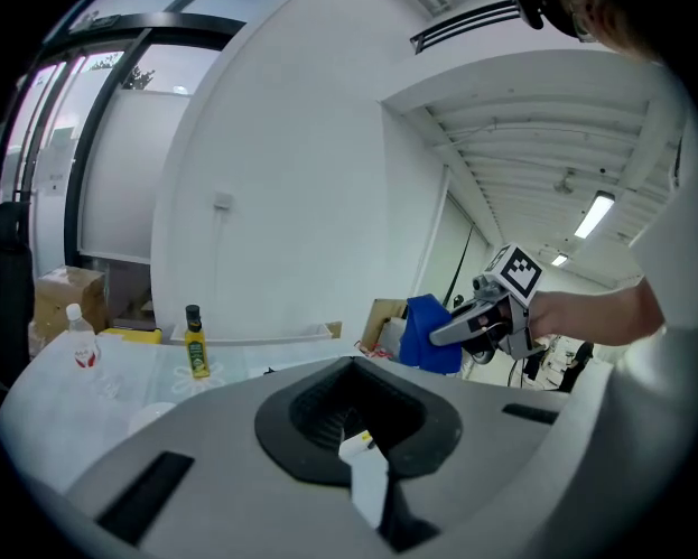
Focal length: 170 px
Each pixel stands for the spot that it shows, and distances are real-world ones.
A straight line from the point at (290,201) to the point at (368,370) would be 108 centimetres long.
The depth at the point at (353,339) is 165 centimetres.
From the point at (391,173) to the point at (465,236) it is 250 centimetres.
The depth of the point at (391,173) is 129 centimetres.
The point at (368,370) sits 9 centimetres from the camera.
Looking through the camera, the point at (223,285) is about 89 centimetres away.
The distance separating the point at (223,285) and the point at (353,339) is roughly 125 centimetres.
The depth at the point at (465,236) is 287 centimetres.
